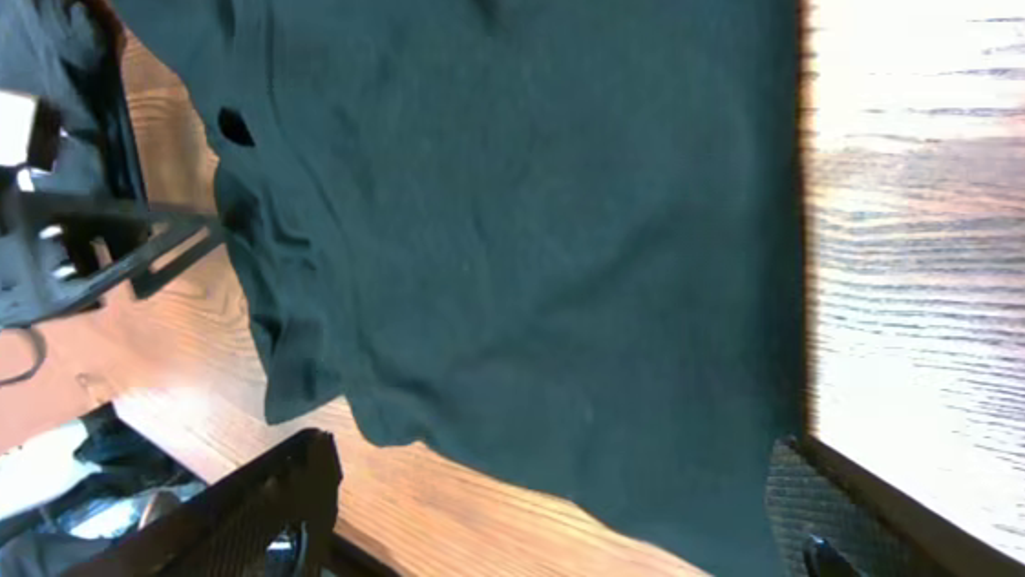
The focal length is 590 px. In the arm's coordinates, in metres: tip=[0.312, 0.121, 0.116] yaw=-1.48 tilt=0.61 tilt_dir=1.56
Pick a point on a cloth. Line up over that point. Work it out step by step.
Cloth: at (494, 90)
Going straight down, the gripper lands at: (778, 239)
Error right in the picture ≈ -0.116 m
Error up in the picture ≈ 0.039 m
Picture right, in the arm's axes = (cos(yaw), sin(yaw)) = (cos(-1.48), sin(-1.48)) = (0.091, -0.996)
Picture up, in the arm's axes = (-sin(yaw), cos(yaw)) = (0.996, 0.091)
Move = error right × picture right + error up × picture up = -0.116 × (0.091, -0.996) + 0.039 × (0.996, 0.091) = (0.028, 0.119) m
Goal = tip + move = (0.312, 0.121) + (0.028, 0.119) = (0.340, 0.240) m
Distance to move = √(0.028² + 0.119²) = 0.122 m
Already lined up (within 0.02 m)? 0.122 ≥ 0.02, so no
